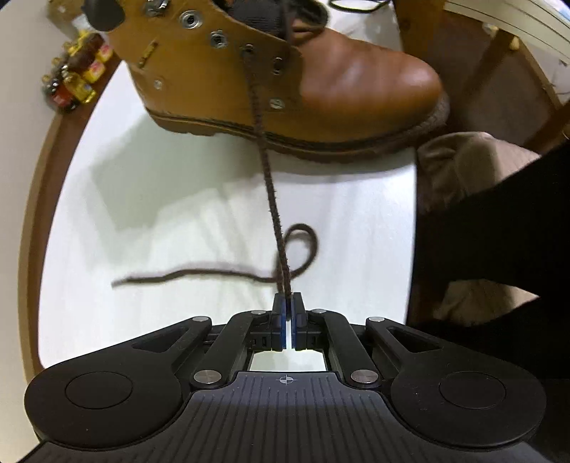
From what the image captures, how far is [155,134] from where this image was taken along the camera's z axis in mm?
235

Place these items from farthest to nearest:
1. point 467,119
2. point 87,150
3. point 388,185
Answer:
point 467,119
point 87,150
point 388,185

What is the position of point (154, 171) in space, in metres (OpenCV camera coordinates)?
(-0.124, -0.060, 0.224)

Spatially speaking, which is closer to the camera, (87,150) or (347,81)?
(347,81)

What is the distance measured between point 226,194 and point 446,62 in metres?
1.41

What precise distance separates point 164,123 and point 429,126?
0.24 m

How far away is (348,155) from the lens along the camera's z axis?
0.20m

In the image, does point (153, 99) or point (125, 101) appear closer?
point (153, 99)

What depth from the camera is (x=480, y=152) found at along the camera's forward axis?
1.460 ft

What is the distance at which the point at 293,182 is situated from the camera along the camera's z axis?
8.08 inches

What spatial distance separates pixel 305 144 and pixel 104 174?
0.701ft

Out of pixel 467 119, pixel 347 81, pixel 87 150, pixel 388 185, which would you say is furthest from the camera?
pixel 467 119

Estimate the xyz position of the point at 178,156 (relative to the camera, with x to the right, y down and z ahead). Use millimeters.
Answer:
(-100, -72, 224)

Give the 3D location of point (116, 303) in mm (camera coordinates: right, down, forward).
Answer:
(-154, 62, 200)

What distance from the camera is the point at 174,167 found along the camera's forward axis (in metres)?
0.22

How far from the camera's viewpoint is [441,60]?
95.1 cm

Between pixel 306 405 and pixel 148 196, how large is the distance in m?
0.23

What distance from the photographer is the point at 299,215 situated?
0.20m

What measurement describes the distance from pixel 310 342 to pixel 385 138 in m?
0.16

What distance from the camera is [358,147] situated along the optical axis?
0.19m

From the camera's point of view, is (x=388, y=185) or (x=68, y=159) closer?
(x=388, y=185)

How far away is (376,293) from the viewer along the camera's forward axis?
180 mm

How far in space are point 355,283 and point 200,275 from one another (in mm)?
117
